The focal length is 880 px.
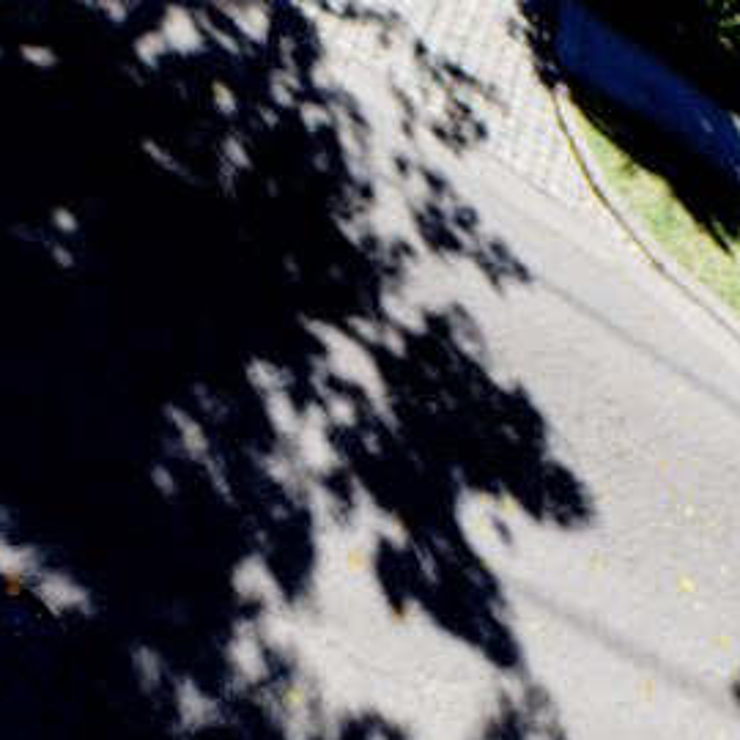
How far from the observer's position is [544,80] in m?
8.81

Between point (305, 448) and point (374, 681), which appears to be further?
point (305, 448)

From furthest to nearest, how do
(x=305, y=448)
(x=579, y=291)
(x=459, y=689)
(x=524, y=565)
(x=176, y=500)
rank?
(x=579, y=291) > (x=524, y=565) > (x=305, y=448) > (x=459, y=689) > (x=176, y=500)

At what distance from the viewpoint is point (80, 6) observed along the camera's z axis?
622cm

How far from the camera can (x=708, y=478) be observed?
7.14 m

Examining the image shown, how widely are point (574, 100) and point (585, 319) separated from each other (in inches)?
99.0

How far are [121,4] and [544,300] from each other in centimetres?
377

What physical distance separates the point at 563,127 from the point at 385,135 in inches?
82.5

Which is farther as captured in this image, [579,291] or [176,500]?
[579,291]

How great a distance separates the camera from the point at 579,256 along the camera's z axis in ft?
25.4

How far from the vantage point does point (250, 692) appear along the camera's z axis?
427 cm

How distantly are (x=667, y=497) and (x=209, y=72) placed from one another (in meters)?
4.54

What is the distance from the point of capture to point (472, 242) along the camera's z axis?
23.3 ft

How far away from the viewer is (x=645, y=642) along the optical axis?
5.90 meters

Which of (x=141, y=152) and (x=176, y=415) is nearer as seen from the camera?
(x=176, y=415)

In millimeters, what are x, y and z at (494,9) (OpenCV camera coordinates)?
(1083, -3252, 9003)

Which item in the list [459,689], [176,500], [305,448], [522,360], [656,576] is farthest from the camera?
[522,360]

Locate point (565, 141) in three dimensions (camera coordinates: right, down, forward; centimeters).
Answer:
(168, -195, 850)

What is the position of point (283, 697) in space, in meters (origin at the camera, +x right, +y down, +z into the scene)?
(-0.45, 1.72, 4.35)

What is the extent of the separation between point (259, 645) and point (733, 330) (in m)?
5.66

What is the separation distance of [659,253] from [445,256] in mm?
2368

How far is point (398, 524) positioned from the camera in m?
5.33

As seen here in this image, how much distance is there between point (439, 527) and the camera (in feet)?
18.0
